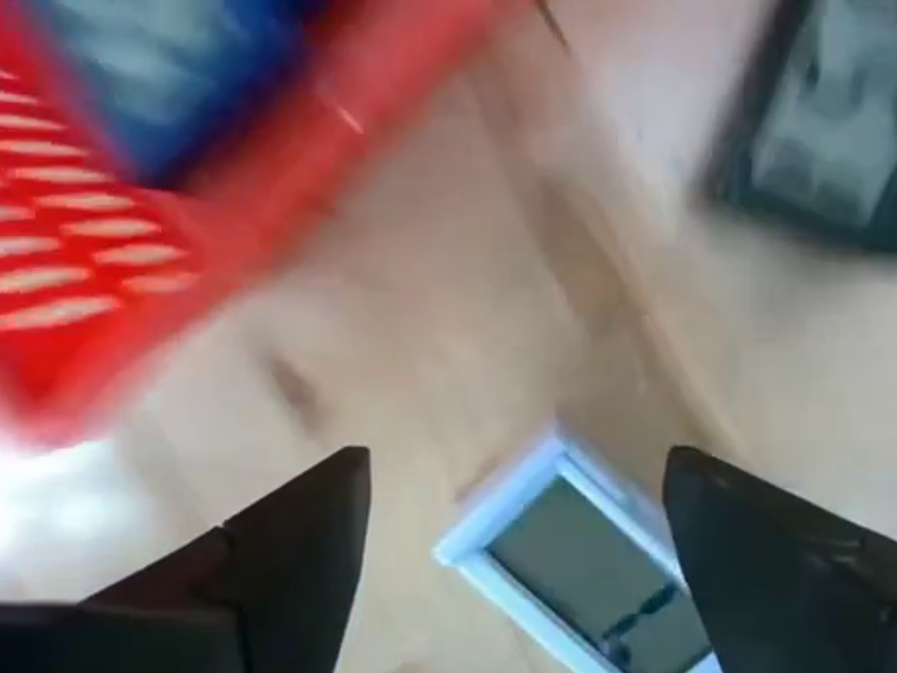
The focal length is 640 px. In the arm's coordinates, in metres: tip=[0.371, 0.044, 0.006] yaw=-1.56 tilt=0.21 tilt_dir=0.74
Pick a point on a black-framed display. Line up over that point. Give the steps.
Black-framed display: pixel (874, 67)
Where the gripper would land: (530, 433)
Error right in the image: about 0.055 m
Error up in the image: about 0.065 m
Image right, in the arm's axes = (cos(yaw), sin(yaw)) = (cos(-1.56), sin(-1.56)) = (0.011, -1.000)
Image up, in the arm's axes = (-sin(yaw), cos(yaw)) = (1.000, 0.011)
Move = error right * image right + error up * image up = 0.055 * (0.011, -1.000) + 0.065 * (1.000, 0.011) = (0.066, -0.054) m
Goal = tip + move = (0.371, 0.044) + (0.066, -0.054) = (0.437, -0.010) m
Distance to move = sqrt(0.066^2 + (-0.054)^2) = 0.085 m
Already lined up (within 0.02 m)? 0.085 >= 0.02, so no
